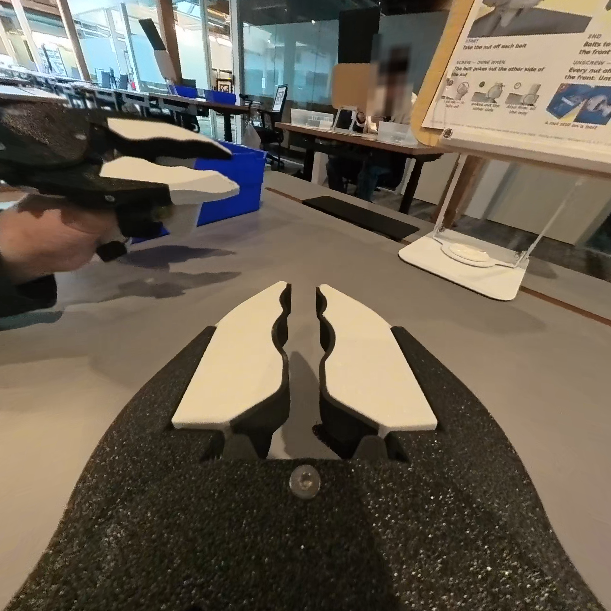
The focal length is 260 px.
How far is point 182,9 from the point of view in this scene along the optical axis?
15.719 feet

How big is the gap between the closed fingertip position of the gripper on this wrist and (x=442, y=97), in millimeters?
427

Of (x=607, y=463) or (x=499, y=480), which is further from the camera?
(x=607, y=463)

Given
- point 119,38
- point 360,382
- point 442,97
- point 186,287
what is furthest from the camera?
point 119,38

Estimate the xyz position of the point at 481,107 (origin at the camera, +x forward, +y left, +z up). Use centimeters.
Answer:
(35.0, -24.0, 27.0)

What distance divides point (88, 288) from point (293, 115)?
2.306 metres

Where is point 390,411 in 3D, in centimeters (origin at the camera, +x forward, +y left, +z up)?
(6.5, -2.2, -2.7)

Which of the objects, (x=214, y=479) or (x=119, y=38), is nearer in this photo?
(x=214, y=479)

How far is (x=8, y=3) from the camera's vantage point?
4141 mm

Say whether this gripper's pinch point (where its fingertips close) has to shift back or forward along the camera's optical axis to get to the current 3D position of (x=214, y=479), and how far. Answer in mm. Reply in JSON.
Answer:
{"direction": "back", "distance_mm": 94}

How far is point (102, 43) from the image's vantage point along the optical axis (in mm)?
4664

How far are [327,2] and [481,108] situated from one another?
5079 mm

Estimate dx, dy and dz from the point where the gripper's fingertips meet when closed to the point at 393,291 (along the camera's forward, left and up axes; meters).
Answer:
(0.185, -0.113, 0.007)

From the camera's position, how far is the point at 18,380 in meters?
0.179

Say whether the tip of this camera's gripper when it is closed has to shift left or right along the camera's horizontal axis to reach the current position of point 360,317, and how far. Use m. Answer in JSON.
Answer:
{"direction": "right", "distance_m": 0.021}

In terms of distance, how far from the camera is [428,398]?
68 millimetres

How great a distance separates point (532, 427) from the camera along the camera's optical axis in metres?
0.196

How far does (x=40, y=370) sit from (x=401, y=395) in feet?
0.821

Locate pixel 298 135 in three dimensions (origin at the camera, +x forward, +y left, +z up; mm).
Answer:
(2050, 57, 1361)

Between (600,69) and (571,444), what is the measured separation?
1.300ft

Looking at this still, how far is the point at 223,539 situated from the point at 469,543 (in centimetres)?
3.9

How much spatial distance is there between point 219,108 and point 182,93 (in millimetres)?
800

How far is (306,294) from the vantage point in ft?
0.991

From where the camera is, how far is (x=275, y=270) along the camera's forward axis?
338mm

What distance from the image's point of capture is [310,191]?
67.4cm

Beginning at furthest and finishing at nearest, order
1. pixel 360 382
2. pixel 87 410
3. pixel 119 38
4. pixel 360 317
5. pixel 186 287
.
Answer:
pixel 119 38
pixel 186 287
pixel 87 410
pixel 360 317
pixel 360 382

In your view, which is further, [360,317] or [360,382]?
[360,317]
